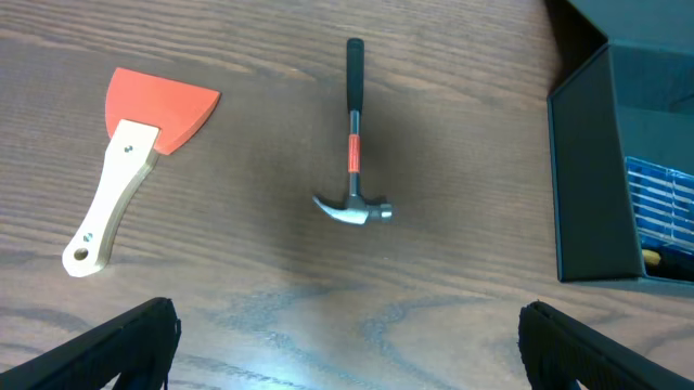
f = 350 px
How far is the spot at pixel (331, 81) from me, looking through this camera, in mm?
Roughly 335 millimeters from the viewpoint.
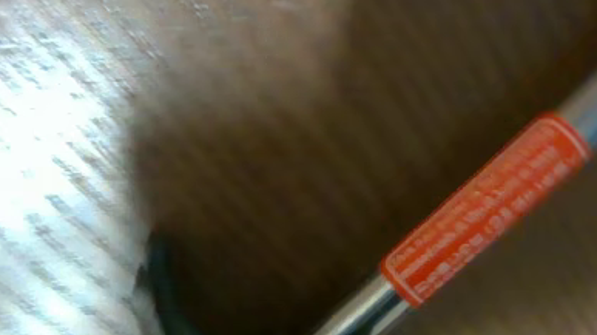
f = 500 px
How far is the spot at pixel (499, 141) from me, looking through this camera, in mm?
Roughly 88 millimeters from the viewpoint.
